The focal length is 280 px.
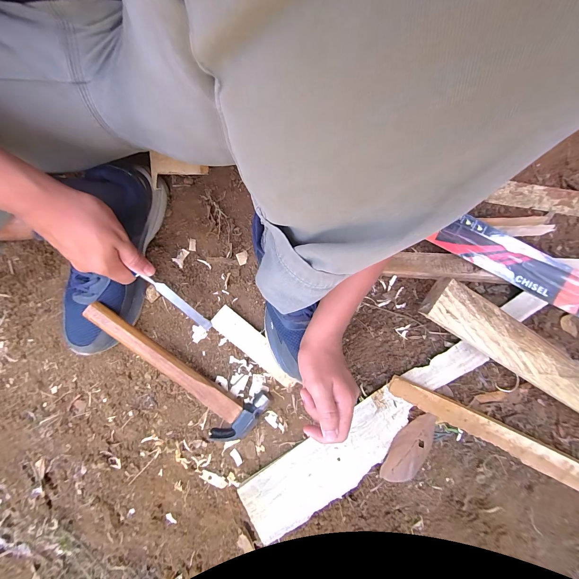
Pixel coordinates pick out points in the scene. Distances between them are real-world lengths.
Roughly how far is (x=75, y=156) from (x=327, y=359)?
0.389m

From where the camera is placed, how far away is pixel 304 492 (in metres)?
0.384

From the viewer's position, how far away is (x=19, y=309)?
1.461 feet

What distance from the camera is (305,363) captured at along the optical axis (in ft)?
1.071

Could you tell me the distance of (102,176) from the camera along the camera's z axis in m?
0.381

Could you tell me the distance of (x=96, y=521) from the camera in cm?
50.8

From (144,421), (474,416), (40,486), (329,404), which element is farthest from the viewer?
(40,486)

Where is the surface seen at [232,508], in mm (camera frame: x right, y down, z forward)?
(-93, 356, 454)

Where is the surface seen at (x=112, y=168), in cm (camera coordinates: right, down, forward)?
(-24.1, -16.4, 37.9)

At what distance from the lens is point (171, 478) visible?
460 millimetres

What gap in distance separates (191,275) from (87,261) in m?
0.160

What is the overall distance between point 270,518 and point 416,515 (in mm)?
207

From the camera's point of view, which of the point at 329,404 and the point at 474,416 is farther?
the point at 474,416

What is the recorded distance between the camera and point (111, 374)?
0.432m

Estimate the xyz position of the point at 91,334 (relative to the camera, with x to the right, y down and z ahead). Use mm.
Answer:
(-281, 64, 396)

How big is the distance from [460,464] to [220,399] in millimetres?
355

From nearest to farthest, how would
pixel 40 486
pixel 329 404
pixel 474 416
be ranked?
pixel 329 404, pixel 474 416, pixel 40 486

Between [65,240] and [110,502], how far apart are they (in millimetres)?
459

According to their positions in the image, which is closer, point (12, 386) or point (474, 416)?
point (474, 416)

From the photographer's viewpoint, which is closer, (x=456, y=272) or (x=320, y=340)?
(x=320, y=340)

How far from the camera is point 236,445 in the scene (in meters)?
0.417

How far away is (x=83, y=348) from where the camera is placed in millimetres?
395

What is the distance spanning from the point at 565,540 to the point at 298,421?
0.382 meters
